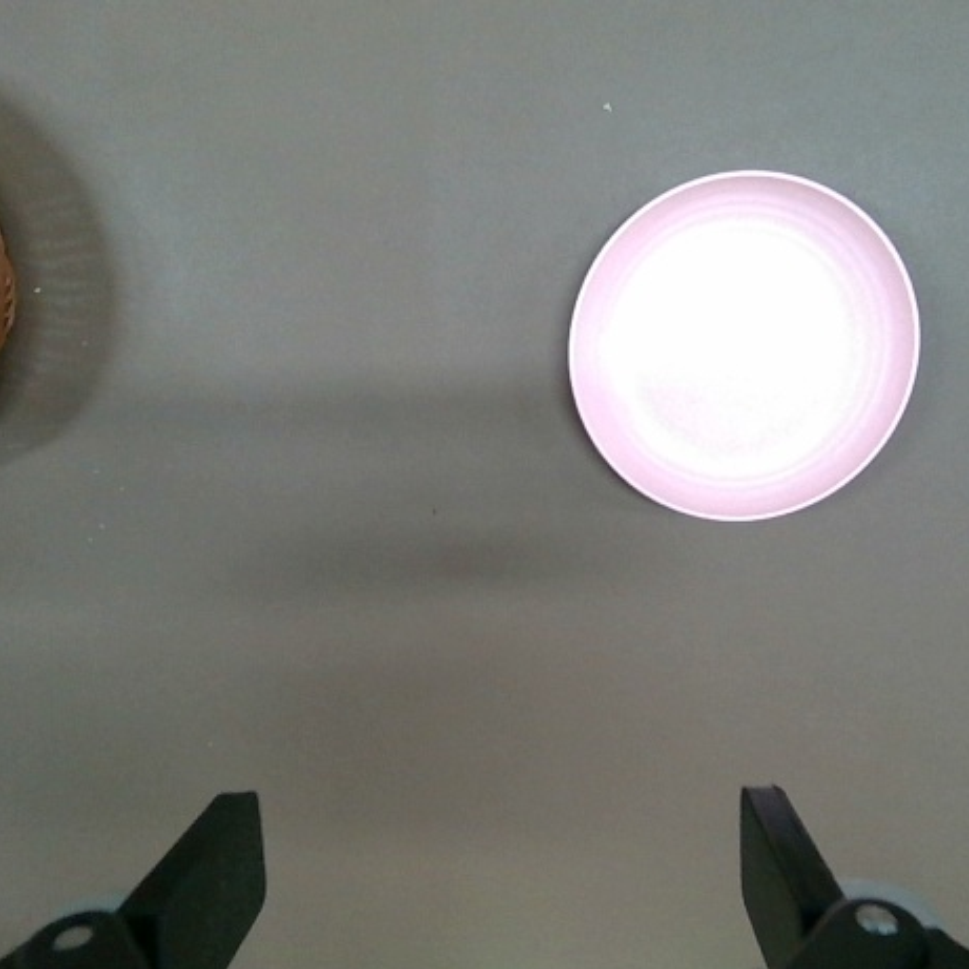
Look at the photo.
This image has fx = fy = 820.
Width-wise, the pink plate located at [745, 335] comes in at 7.8 inches.
